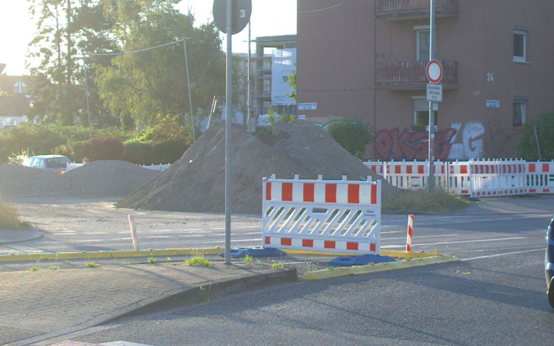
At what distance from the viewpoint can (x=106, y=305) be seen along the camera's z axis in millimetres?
12714

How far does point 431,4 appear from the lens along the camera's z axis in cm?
5414

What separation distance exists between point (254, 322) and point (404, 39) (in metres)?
45.1

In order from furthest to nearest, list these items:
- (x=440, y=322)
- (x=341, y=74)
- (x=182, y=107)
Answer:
(x=182, y=107) → (x=341, y=74) → (x=440, y=322)

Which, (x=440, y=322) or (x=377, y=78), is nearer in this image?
(x=440, y=322)

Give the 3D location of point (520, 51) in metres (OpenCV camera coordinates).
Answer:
(9.60, -4.73, 54.77)

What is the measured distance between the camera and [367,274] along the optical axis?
16265mm

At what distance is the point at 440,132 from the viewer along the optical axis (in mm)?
55071

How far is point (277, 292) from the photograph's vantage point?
1448 cm

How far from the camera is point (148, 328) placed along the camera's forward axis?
11646 mm

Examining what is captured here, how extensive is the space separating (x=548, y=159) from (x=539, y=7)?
7.76 meters

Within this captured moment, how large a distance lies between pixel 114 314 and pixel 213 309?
3.65ft

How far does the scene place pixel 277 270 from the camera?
50.4ft

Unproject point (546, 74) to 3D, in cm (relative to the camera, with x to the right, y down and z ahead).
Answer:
(1092, -396, 5639)

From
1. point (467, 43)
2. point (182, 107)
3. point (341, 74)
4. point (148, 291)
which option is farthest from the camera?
point (182, 107)

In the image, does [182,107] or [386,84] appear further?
[182,107]

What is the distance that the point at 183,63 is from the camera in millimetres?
77630

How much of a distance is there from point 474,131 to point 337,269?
39162 mm

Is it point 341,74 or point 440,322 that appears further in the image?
point 341,74

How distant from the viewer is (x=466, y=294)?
1447cm

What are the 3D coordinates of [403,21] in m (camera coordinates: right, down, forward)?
(5.11, -6.07, 56.30)

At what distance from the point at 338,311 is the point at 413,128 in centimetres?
4352

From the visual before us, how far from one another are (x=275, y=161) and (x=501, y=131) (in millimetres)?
19661
